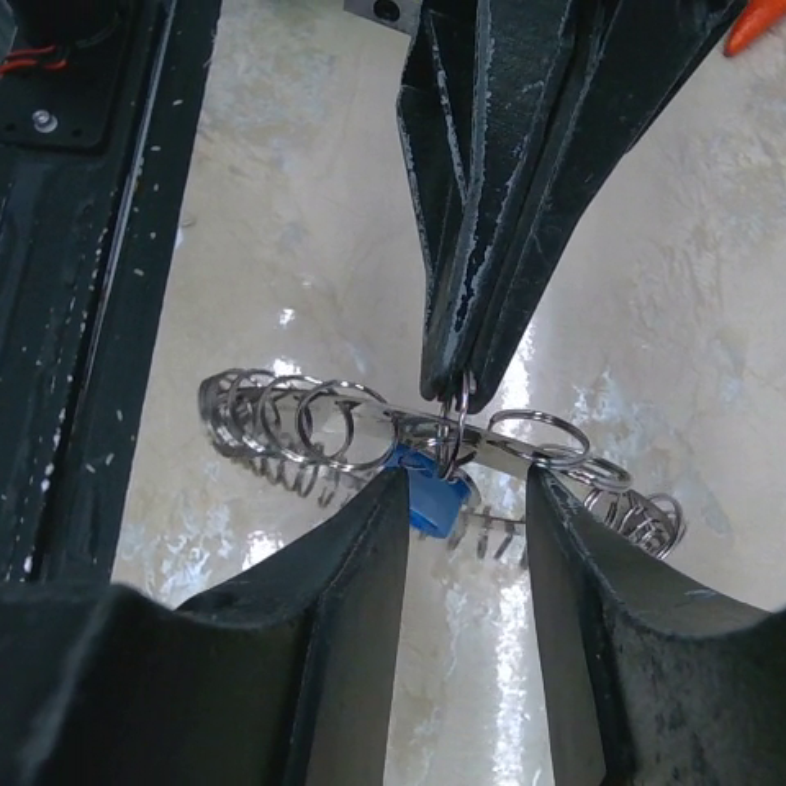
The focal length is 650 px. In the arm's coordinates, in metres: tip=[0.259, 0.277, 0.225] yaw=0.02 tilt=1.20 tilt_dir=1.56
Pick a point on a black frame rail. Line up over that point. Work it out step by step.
Black frame rail: pixel (49, 279)
Going straight down, the gripper lands at: (436, 558)
Offset right in the image ≈ -0.233 m
Offset up in the image ≈ 0.157 m
Image right, in the arm's axes = (cos(yaw), sin(yaw)) = (cos(0.02), sin(0.02)) = (1.000, 0.020)
Image up, in the arm's axes = (-sin(yaw), cos(yaw)) = (-0.020, 1.000)
Move = offset right * image right + offset up * image up = -0.233 * (1.000, 0.020) + 0.157 * (-0.020, 1.000) = (-0.236, 0.152) m
Goal = tip + move = (0.259, 0.277) + (-0.236, 0.152) = (0.023, 0.429) m
Distance to move = sqrt((-0.236)^2 + 0.152^2) = 0.281 m
Lined up before moving (within 0.02 m)? 0.281 >= 0.02, so no
